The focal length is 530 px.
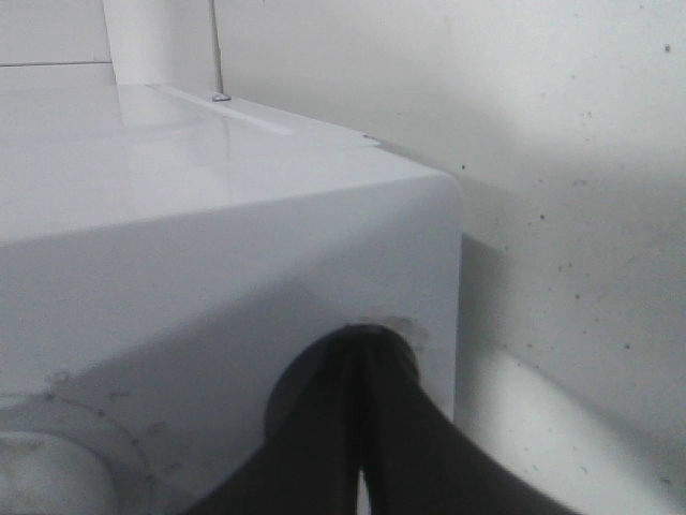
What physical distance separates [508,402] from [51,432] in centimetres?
9.5

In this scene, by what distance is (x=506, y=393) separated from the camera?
0.128 metres

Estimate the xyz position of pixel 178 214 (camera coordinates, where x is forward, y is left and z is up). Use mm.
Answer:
(87, 27, 4)

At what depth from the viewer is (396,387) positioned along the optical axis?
0.309 feet

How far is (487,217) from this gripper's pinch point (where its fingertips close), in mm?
50

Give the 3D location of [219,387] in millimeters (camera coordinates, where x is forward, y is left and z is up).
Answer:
(95, 22, -27)

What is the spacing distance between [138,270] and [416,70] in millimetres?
95

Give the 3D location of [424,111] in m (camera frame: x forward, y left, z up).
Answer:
(0.145, -0.022, 0.034)

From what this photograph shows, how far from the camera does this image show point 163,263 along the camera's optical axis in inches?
3.38

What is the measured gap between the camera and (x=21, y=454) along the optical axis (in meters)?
0.078

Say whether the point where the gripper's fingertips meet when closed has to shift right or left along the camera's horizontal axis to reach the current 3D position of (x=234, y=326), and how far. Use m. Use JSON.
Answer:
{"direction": "left", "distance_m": 0.019}

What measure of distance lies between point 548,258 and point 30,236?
0.307ft

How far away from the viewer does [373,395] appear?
91 millimetres

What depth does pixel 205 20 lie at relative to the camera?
1.076 ft

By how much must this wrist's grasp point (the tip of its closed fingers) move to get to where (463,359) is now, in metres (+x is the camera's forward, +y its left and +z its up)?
(0.021, -0.031, -0.001)

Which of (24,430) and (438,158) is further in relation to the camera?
(438,158)

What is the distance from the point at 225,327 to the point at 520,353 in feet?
0.222

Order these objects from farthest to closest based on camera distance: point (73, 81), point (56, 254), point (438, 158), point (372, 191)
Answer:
point (73, 81)
point (438, 158)
point (372, 191)
point (56, 254)

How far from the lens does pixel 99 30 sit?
0.717 m

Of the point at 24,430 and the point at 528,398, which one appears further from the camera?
the point at 528,398

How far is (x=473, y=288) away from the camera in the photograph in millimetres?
135

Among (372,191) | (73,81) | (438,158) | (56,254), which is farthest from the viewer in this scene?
(73,81)

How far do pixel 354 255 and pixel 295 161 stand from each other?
3.6cm

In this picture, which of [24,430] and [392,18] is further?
[392,18]

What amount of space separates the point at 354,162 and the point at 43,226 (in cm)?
6.6

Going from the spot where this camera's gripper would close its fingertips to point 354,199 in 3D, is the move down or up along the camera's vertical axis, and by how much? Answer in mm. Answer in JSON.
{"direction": "up", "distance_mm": 39}

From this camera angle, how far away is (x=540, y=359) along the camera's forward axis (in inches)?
4.60
